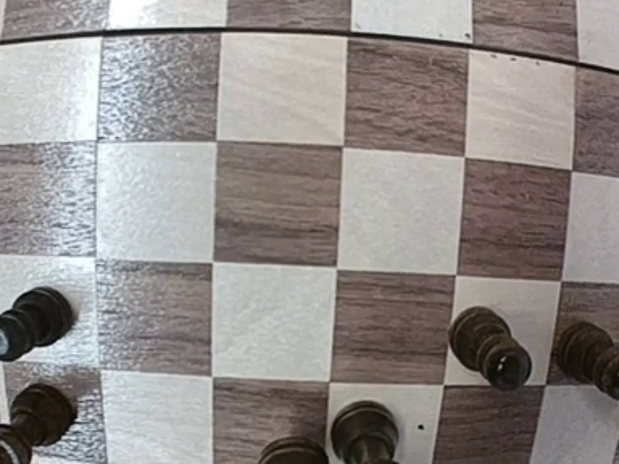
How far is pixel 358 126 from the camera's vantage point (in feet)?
0.434

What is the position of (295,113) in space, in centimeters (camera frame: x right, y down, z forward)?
(-0.3, -2.9, 13.2)

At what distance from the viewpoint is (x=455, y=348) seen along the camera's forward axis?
13.4 cm

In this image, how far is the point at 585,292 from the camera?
13.8 centimetres

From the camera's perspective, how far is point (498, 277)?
137mm

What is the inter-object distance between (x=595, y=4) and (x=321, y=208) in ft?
0.314

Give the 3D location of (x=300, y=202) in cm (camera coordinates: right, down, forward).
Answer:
(-0.2, -0.7, 13.4)

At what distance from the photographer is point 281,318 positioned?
0.447 feet

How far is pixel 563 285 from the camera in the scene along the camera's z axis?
13.8 centimetres

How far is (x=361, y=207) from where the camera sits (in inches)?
5.29

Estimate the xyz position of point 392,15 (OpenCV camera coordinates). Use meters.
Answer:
(0.021, -0.054, 0.130)

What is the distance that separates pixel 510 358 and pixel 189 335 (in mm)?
78

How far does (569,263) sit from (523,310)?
0.018m

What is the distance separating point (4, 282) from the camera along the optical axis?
0.133 m

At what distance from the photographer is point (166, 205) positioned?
13.3 cm

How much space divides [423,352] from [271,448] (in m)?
0.046

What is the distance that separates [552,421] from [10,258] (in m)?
0.157

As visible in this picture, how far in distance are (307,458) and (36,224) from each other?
0.297ft
